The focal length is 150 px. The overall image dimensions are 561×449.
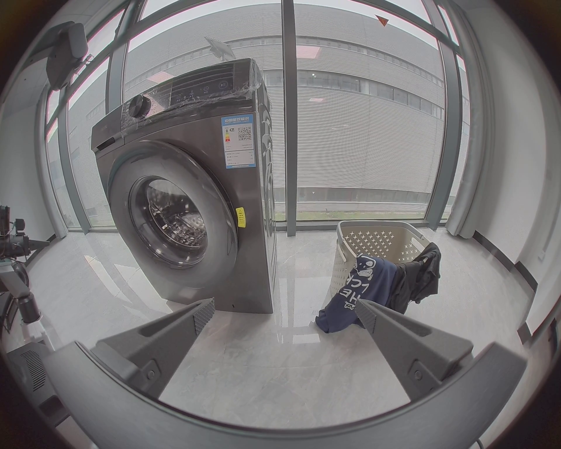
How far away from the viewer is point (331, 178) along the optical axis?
110.7cm

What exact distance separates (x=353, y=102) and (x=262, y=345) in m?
1.487

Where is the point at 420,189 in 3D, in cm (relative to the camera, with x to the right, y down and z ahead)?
(133.2, -33.7, 111.9)

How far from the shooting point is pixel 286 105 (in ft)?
2.429

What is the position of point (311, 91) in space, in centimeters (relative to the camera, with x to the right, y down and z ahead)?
(20.7, -88.9, 81.0)

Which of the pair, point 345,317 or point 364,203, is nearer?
point 345,317

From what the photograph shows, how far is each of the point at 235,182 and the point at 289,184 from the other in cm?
67.9

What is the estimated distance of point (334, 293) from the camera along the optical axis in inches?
25.33

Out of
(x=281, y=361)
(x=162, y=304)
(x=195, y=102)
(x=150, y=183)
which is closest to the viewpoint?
(x=195, y=102)

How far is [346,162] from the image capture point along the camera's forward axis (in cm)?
104.2

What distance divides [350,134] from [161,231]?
1260 mm

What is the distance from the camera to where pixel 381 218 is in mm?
1265

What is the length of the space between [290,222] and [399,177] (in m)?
1.034

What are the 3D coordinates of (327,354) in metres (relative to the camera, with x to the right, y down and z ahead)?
(0.172, 0.485, 0.447)

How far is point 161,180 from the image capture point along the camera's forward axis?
0.337 meters

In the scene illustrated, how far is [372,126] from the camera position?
2.949 feet

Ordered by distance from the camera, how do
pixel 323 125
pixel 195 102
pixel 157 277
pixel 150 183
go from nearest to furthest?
pixel 195 102
pixel 150 183
pixel 157 277
pixel 323 125

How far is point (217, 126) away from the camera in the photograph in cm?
26.6

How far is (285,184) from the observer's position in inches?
41.68

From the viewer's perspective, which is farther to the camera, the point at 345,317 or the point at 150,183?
the point at 345,317

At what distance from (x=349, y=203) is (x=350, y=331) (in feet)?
3.186

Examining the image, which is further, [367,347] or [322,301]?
[322,301]

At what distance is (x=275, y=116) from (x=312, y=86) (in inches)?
13.61
